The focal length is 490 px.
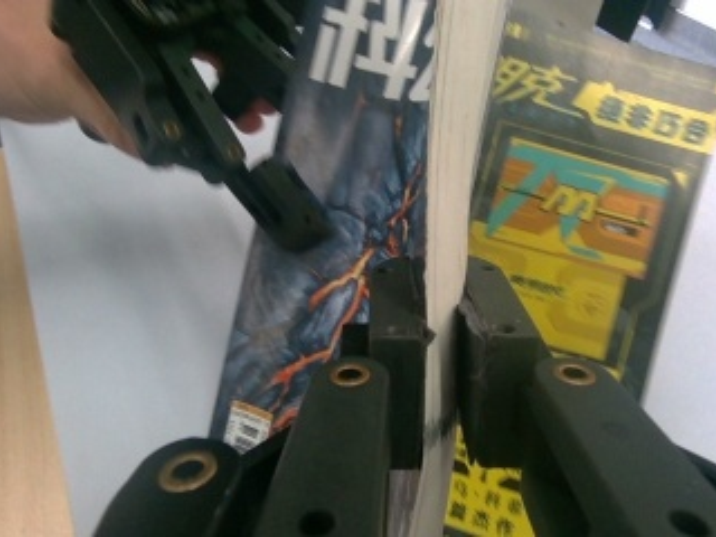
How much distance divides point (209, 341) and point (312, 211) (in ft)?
0.48

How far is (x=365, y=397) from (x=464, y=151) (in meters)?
0.05

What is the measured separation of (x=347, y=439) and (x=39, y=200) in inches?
16.13

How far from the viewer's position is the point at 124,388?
28.5cm

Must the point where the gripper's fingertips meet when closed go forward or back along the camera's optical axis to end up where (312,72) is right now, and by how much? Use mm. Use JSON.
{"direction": "forward", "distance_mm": 76}

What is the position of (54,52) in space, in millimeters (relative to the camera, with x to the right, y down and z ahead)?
(-114, -81, 189)

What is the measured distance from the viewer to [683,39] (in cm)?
158.5

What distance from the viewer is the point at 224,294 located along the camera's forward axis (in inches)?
12.60

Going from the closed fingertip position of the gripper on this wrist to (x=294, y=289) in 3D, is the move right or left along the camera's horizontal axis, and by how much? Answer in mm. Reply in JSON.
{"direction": "left", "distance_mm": 41}

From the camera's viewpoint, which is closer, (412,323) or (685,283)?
(412,323)

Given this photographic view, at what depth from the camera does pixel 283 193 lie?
0.18m

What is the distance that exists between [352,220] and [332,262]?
1.9cm

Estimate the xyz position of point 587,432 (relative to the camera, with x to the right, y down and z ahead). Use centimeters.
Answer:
(2.9, 2.1, 5.9)

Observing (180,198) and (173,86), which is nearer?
(173,86)

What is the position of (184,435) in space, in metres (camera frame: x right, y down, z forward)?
(-0.092, 0.089, 0.265)

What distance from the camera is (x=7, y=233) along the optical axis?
37.3cm

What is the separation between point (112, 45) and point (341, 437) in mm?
159

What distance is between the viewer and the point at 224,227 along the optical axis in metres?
0.36

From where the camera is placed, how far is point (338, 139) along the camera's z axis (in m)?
0.19

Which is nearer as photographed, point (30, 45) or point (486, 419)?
point (486, 419)

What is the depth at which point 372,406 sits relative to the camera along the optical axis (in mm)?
66

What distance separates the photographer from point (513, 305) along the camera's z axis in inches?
3.36

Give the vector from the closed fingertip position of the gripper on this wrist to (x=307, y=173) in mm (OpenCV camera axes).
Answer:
(-36, -46, 84)

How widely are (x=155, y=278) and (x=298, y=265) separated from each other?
0.18m

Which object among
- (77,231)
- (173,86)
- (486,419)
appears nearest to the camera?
(486,419)

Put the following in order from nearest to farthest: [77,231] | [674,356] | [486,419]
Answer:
[486,419], [674,356], [77,231]

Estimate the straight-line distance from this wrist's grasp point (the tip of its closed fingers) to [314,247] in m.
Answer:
0.09
